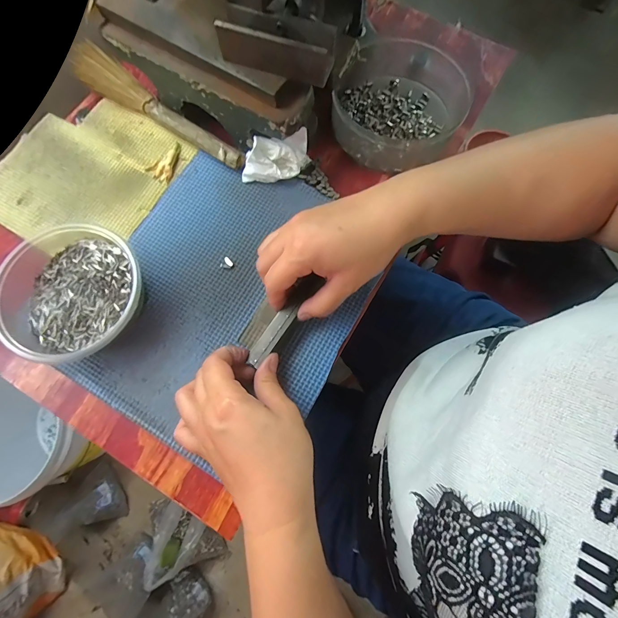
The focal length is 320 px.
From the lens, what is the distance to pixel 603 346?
158 millimetres

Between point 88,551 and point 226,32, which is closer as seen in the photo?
point 226,32

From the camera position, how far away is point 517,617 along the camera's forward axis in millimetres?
129

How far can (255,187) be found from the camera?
33.0cm

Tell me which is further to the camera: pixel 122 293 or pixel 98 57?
pixel 98 57

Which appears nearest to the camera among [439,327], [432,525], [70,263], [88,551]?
[432,525]

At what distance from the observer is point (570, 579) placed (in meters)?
0.13

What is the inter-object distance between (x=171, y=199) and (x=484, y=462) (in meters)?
0.34

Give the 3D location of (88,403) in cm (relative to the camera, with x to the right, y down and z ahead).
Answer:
(-19.7, 8.4, 28.5)

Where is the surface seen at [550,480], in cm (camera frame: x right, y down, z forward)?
(11.4, 8.2, 15.2)

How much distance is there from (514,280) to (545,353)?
1.749 feet

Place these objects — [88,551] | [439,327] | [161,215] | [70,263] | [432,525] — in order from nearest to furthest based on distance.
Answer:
[432,525] < [70,263] < [161,215] < [439,327] < [88,551]

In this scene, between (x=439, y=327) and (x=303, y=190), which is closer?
(x=303, y=190)

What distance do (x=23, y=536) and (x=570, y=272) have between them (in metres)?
1.17

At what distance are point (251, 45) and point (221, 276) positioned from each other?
18.8cm

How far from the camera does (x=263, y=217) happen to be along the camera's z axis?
1.058ft

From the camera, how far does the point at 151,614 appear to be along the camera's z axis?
732 mm

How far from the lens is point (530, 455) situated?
6.38 inches

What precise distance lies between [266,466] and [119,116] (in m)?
0.39

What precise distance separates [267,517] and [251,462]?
3.4 cm

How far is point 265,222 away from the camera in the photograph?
32.1 cm

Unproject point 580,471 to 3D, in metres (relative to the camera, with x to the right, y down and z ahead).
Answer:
(0.124, 0.074, 0.145)

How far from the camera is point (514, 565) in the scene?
0.461 ft
